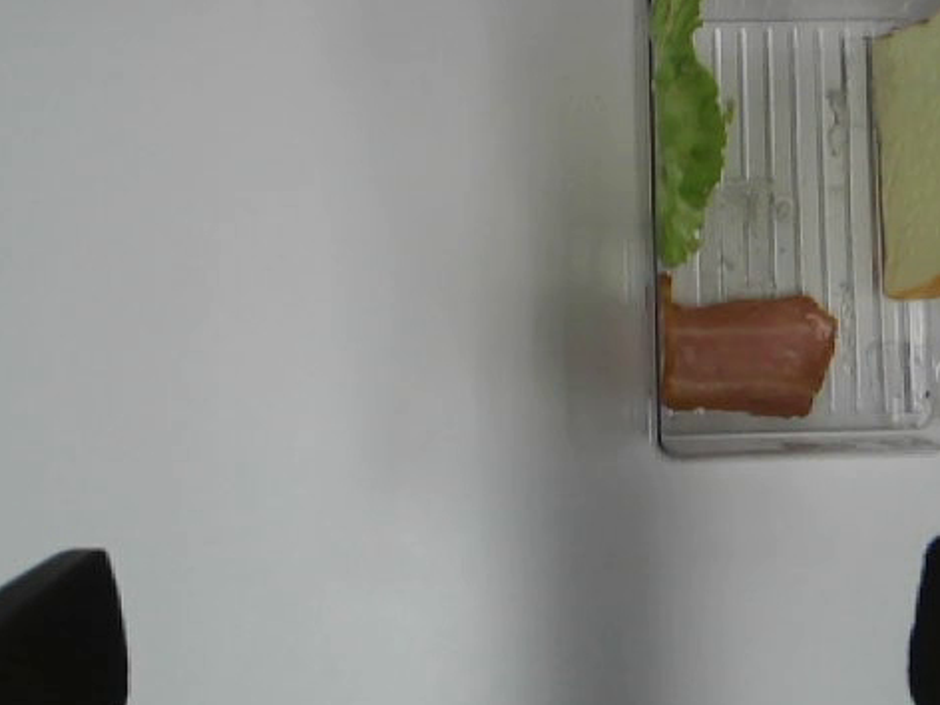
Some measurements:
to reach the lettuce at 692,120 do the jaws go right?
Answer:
Yes.
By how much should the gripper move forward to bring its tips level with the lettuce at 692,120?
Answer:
310 mm.
